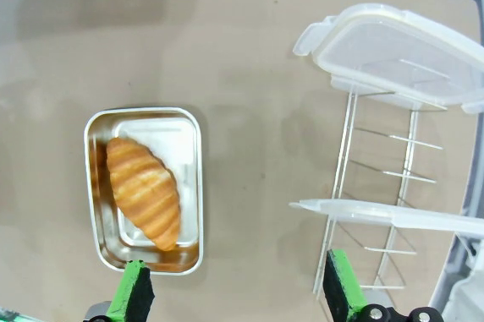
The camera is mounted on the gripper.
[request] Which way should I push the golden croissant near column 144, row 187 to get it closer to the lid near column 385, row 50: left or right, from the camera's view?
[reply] right
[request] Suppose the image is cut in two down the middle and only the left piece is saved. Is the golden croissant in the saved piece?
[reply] yes
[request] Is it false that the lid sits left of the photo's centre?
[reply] yes
